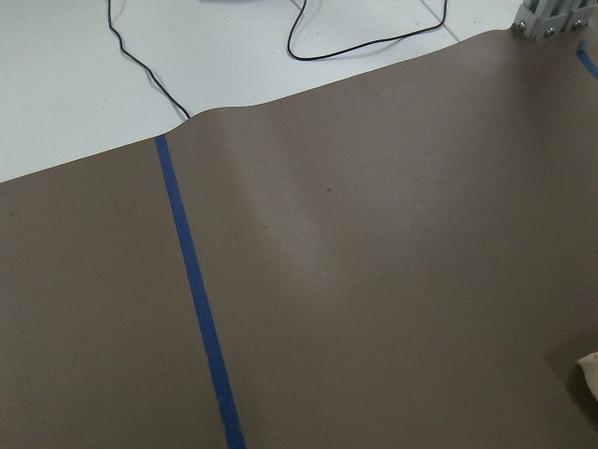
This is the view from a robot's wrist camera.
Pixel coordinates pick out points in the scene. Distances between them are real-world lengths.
distance the point at (291, 179) to the point at (241, 295): 10.8 centimeters
the point at (291, 179) distance from viewpoint: 36.1 centimeters
the point at (409, 275) z distance from camera: 30.8 centimeters
